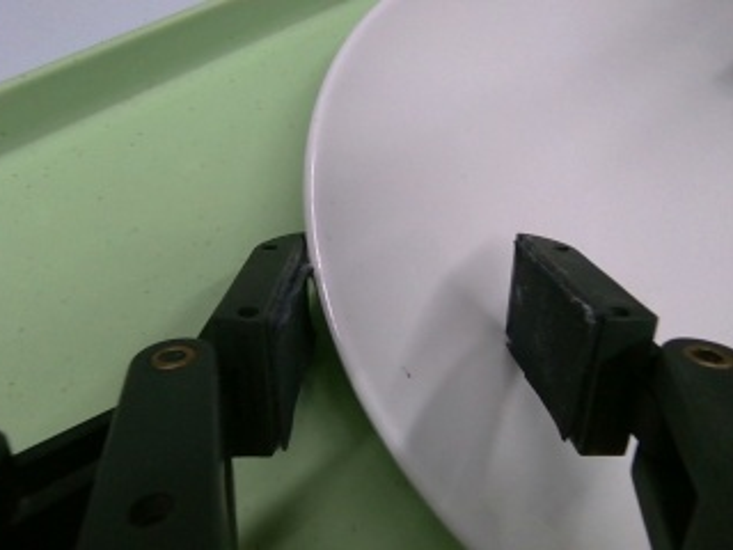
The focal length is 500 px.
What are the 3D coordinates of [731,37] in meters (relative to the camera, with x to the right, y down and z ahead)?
(0.121, -0.079, 0.160)

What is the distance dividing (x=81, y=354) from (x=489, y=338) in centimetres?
8.1

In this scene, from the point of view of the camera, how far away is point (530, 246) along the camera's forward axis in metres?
0.089

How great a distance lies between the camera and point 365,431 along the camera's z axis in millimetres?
100

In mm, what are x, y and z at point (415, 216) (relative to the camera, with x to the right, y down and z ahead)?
(11, -12, 106)

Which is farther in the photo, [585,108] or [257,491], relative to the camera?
[585,108]

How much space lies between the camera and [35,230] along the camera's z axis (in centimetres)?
10.9

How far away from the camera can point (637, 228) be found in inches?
4.78

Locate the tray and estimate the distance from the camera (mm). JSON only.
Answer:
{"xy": [65, 230], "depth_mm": 110}

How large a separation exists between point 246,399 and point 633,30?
0.161 meters

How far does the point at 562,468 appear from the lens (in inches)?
3.40

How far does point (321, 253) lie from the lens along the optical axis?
9.5 cm

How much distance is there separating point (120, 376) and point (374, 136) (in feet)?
0.237

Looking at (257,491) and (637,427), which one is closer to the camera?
(637,427)

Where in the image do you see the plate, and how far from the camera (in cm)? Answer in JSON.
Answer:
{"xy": [601, 147], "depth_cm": 13.2}

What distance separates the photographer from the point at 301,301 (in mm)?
84

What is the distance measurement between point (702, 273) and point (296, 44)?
12.3 cm

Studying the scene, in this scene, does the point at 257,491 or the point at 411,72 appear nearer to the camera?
the point at 257,491

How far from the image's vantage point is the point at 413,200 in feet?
0.352
